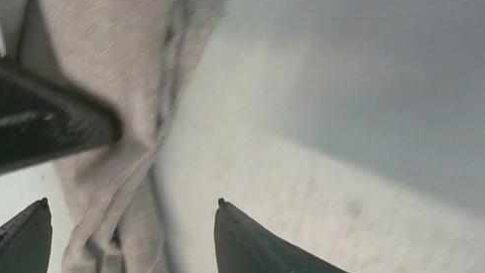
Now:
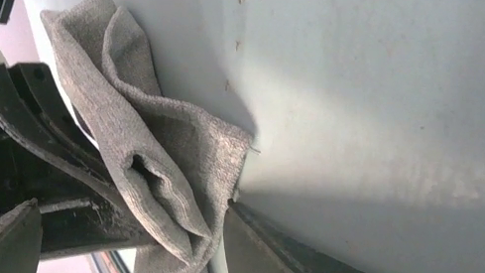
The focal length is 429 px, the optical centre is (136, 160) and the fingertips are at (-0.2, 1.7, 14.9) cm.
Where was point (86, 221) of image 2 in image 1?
[37, 134]
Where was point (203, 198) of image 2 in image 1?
[169, 82]
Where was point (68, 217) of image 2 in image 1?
[16, 134]
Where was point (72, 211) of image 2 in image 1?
[21, 127]
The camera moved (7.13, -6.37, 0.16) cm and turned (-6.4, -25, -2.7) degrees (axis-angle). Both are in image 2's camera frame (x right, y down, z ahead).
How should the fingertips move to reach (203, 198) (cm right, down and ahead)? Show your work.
In image 1: (169, 82)
Lens distortion: small
With the camera's turn undone = (169, 82) rotated by (6.4, 25, 2.7) degrees = (388, 22)
Shift in x = 388 − 203 = 185 px
Pixels from centre = 388 − 136 = 252 px
Depth = (focal length × move right − pixels from centre × move ahead) / shift = (429 × 7.13 − 252 × 0.16) / 185 = (3058.77 − 40.32) / 185 = 3018.45 / 185 = 16.3 cm
Right of the camera = (x − centre x) × depth / focal length = (203 − 136) × 16.3 / 429 = 2.5 cm
Down from the camera = (y − centre y) × depth / focal length = (198 − 160) × 16.3 / 429 = 1.4 cm
Offset = (right, down, depth) − fingertips = (2.5, 1.4, 16.3) − (-0.2, 1.7, 14.9) = (2.7, -0.3, 1.4) cm
Between the fingers? maybe
